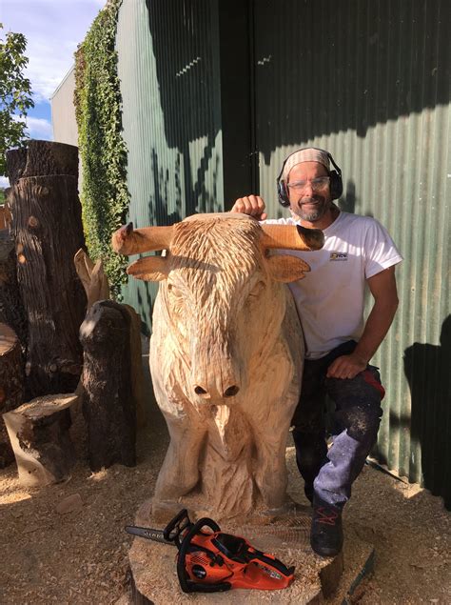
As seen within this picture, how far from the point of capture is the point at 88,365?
3818 millimetres

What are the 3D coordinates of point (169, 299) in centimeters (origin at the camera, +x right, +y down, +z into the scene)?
(-20, -1, 177)

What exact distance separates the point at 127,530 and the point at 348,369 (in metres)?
1.26

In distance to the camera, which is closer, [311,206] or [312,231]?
[312,231]

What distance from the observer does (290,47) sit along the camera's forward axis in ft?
13.5

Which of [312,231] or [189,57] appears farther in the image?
[189,57]

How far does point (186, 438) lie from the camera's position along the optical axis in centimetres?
219

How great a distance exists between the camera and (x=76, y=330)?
15.1ft

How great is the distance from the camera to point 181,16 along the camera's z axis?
222 inches

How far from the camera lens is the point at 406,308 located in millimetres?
3352

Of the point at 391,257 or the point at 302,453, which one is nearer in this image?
the point at 391,257

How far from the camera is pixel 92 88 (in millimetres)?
9273

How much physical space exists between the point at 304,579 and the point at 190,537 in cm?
50

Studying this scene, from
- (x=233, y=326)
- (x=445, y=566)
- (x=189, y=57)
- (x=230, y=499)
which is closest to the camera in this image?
(x=233, y=326)

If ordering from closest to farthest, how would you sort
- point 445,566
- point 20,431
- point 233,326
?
point 233,326 < point 445,566 < point 20,431

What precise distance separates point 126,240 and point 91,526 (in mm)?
2285

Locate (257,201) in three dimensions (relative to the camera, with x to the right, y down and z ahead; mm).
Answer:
(150, -475, 2297)

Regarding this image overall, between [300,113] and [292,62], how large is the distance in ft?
1.45

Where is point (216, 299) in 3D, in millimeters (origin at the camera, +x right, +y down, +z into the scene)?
(-30, -9, 1599)

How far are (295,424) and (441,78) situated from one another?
2.20 m

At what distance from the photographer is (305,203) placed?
2299 mm

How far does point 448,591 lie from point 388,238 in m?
1.88

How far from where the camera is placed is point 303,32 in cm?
395
